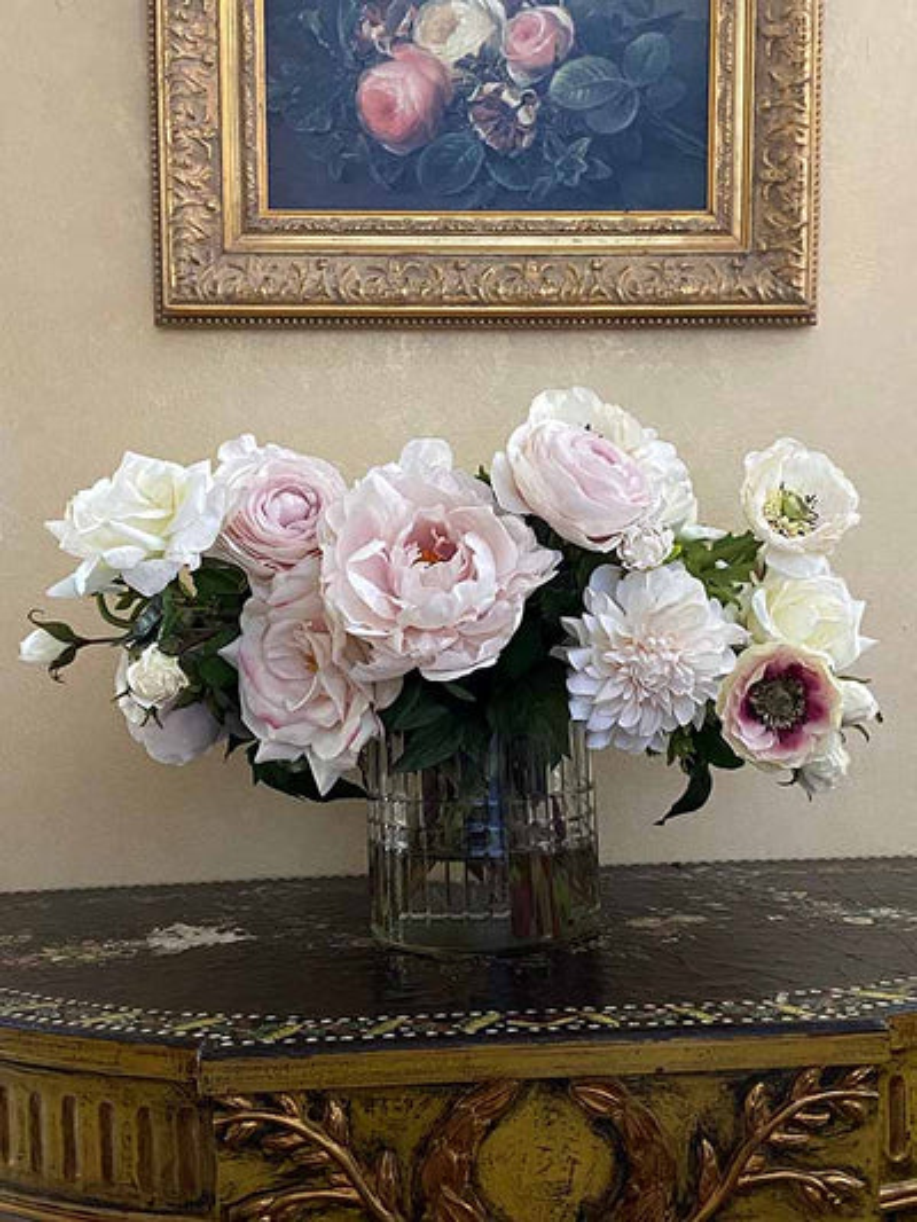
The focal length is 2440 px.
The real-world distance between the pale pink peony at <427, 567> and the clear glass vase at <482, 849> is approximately 0.23 m.
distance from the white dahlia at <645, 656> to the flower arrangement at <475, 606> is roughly 0.12 m
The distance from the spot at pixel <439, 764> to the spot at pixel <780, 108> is 0.62 m.
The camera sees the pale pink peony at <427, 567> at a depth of 1.51 m.
